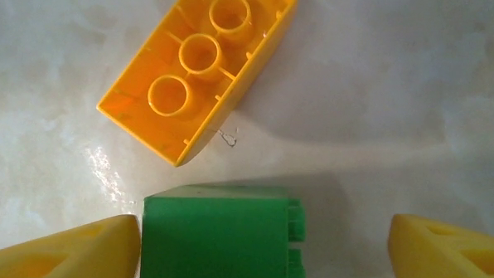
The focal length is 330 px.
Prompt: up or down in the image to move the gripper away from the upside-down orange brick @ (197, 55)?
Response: down

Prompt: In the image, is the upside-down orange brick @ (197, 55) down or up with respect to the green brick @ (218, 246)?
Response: up

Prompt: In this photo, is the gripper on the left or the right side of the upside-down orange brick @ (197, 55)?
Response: right

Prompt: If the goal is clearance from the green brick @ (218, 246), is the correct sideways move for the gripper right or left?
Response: right

